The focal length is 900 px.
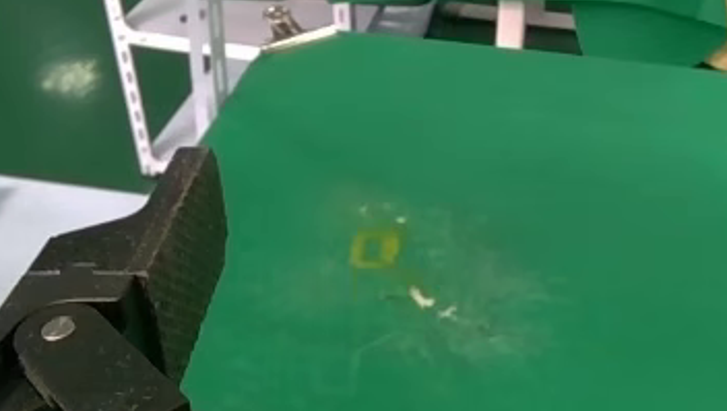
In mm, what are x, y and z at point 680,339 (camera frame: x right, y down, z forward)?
(200, 84, 561)

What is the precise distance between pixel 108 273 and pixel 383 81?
0.681m

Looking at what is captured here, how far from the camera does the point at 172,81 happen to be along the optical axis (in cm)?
233.3

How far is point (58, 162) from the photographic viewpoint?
7.136 feet

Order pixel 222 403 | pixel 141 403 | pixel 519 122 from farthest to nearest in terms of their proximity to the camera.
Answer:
pixel 519 122
pixel 222 403
pixel 141 403

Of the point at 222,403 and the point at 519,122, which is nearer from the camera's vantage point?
the point at 222,403

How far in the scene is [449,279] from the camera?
602 mm

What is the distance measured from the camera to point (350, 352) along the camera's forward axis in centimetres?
55.6

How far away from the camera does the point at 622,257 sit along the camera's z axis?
2.024ft

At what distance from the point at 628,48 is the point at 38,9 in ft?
6.108

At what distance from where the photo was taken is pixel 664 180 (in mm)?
679

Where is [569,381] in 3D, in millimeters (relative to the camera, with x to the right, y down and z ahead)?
(123, 104, 538)

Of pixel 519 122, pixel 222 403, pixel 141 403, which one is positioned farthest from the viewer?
pixel 519 122

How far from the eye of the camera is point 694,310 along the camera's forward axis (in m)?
0.579

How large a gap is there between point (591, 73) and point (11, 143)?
1773 mm

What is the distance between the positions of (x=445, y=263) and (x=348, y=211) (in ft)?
0.282

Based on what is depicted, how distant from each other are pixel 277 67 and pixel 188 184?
0.681 meters

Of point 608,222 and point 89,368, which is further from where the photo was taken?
point 608,222

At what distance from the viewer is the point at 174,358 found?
132 mm

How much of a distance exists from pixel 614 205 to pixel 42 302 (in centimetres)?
58.8

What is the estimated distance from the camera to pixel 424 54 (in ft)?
2.715

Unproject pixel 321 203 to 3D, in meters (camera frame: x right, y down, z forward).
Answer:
(-0.029, -0.003, 0.661)
